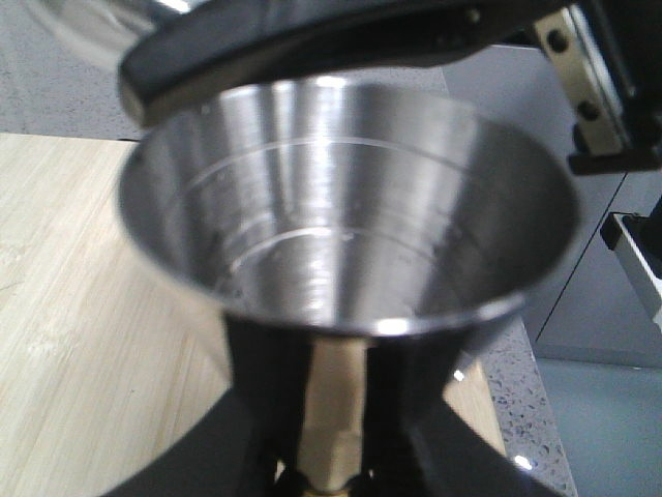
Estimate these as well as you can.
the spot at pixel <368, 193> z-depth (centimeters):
11.4
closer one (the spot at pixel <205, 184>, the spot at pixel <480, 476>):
spot at pixel <480, 476>
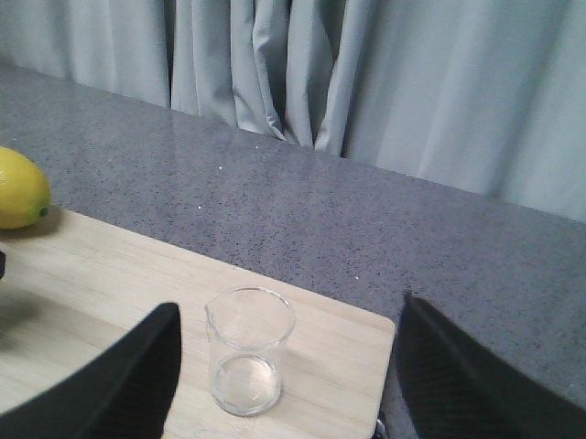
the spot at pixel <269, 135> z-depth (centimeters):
67.8
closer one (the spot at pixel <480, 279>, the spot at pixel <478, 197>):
spot at pixel <480, 279>
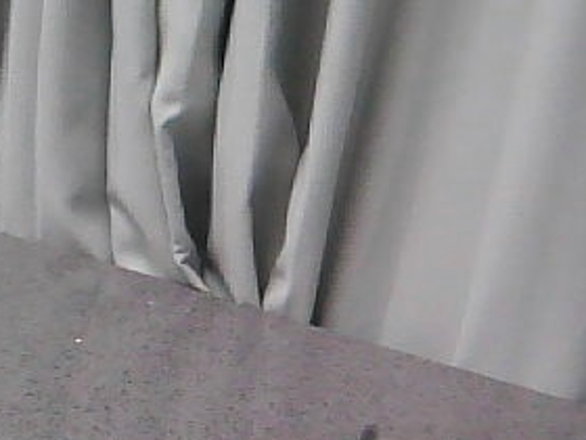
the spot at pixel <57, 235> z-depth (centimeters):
83.1
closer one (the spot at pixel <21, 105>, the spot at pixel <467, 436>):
spot at pixel <467, 436>
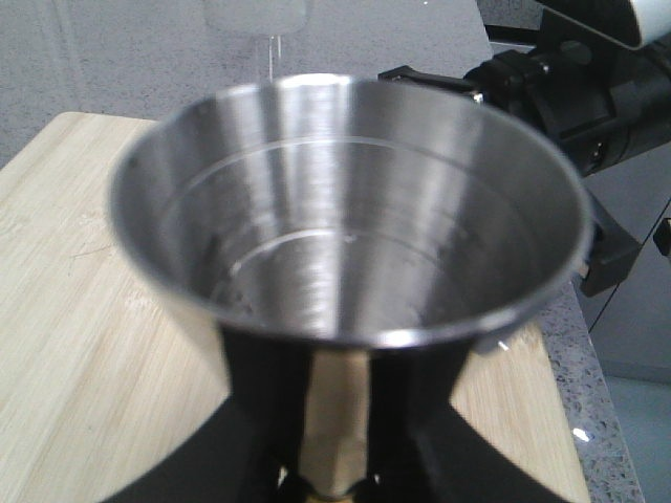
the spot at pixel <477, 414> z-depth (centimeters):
19.2
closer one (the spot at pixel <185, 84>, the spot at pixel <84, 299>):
spot at pixel <84, 299>
